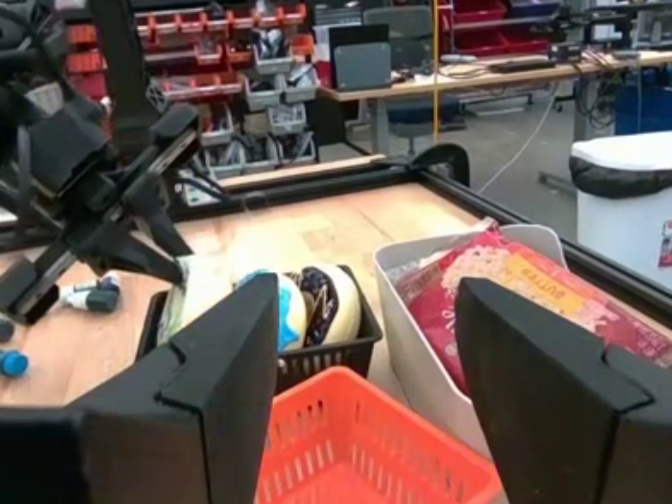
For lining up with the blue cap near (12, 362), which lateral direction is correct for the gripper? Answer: left
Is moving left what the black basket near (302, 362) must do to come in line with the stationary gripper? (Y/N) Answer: N
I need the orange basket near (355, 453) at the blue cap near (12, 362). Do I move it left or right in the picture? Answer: left
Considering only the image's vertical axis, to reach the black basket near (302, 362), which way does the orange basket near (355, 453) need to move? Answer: up
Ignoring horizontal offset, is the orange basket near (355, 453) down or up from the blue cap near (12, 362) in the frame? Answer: down
